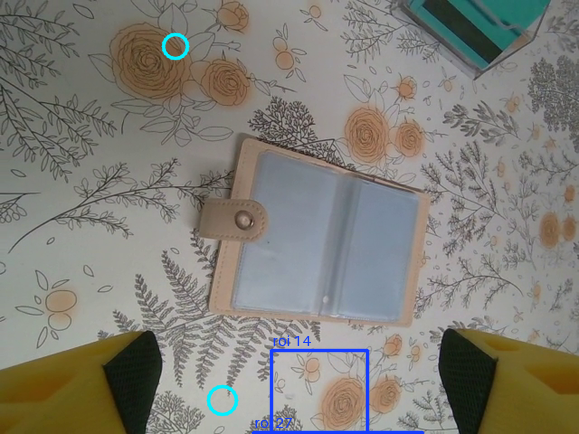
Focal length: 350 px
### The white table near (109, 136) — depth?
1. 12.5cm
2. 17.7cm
2.

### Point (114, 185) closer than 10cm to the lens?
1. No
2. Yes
1.

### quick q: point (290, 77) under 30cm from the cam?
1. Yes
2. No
1.

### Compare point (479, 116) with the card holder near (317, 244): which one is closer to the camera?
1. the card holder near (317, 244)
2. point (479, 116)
1.

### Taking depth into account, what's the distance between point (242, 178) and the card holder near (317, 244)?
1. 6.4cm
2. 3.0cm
1.

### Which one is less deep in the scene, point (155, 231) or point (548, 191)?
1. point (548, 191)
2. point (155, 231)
2.

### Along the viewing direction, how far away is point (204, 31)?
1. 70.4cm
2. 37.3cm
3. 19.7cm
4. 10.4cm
3.

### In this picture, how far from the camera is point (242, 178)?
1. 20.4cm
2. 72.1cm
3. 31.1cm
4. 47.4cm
1.

